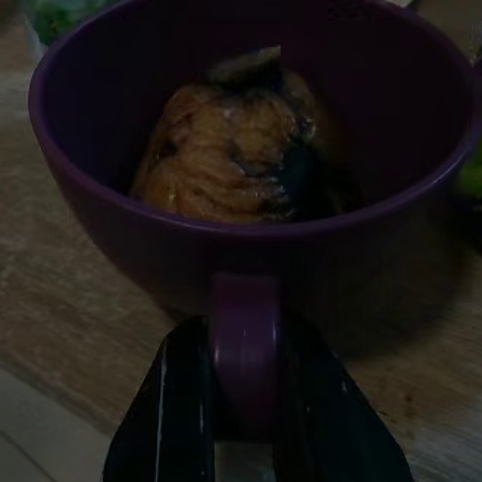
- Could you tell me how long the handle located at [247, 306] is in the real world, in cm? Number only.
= 2.5
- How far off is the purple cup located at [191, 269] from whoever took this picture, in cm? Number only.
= 10.6
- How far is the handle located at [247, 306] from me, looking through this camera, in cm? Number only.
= 9.5
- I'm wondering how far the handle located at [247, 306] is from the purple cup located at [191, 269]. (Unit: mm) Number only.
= 15
